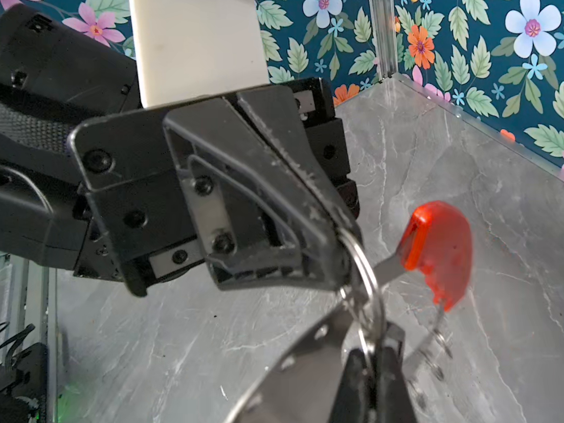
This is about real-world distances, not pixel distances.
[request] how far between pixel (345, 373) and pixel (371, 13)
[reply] 781 millimeters
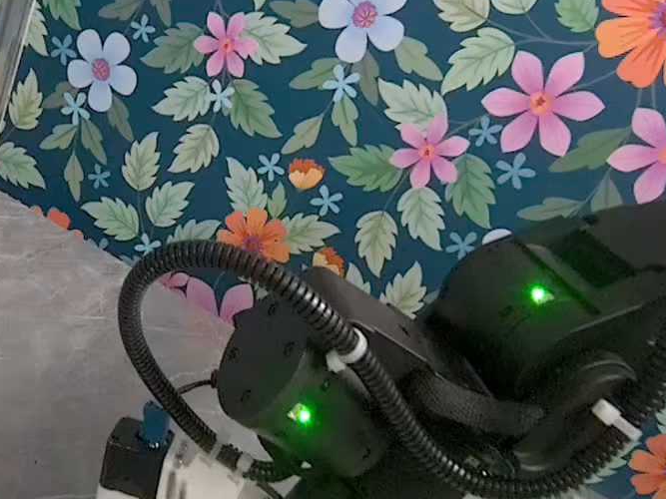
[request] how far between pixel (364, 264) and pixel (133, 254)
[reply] 284 millimeters
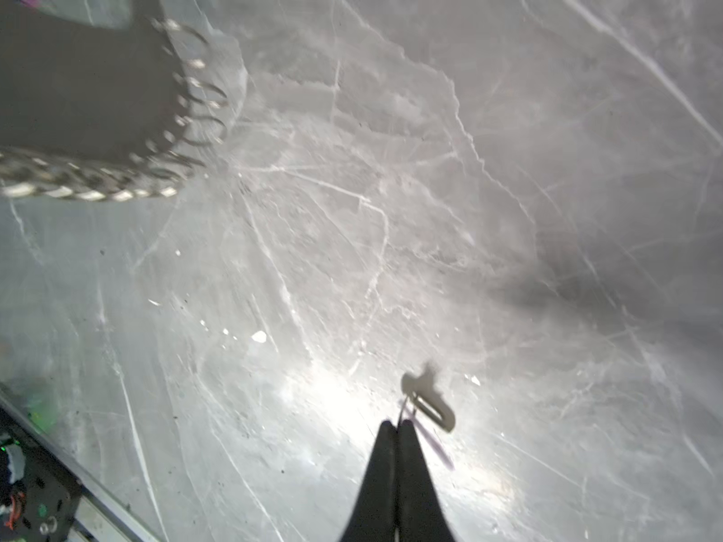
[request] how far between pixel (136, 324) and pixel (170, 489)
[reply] 145 millimeters
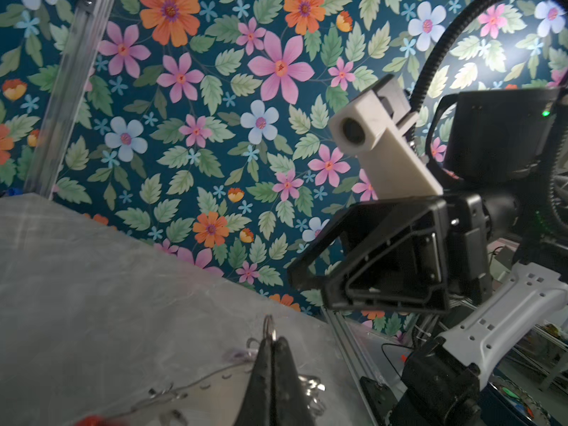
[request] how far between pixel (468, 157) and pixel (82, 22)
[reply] 663 millimeters
